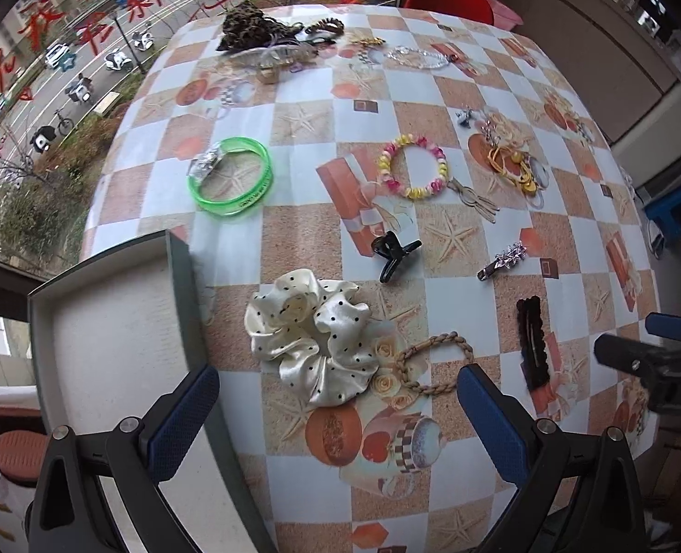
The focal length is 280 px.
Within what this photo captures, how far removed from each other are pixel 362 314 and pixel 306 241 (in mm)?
78

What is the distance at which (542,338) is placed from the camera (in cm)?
20.7

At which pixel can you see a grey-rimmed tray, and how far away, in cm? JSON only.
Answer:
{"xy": [180, 290], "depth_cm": 17.6}

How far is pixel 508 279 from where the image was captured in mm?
219

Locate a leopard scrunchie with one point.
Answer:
[245,25]

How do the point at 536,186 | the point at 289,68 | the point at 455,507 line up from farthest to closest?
the point at 289,68, the point at 536,186, the point at 455,507

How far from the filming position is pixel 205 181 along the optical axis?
23.2 centimetres

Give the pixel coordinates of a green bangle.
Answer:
(234, 178)

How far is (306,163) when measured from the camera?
240 mm

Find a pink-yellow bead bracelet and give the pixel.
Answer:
(414, 165)

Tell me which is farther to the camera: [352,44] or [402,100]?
[352,44]

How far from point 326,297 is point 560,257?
9.49 inches

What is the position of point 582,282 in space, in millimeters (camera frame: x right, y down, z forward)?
(257, 5, 221)

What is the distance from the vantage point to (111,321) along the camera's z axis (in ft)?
0.621

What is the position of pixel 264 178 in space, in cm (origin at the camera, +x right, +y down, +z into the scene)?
(-6.2, -8.1, 21.8)

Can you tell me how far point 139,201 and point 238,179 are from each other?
0.352ft

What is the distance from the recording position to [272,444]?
182 mm

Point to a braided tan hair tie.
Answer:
(434,363)

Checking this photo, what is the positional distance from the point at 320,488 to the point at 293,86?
1.285 ft

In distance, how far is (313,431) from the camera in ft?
0.612

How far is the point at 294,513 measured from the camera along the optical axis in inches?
6.55

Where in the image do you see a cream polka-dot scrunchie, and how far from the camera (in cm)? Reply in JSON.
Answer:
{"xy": [310, 333], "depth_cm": 18.3}

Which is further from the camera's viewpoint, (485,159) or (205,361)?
(485,159)
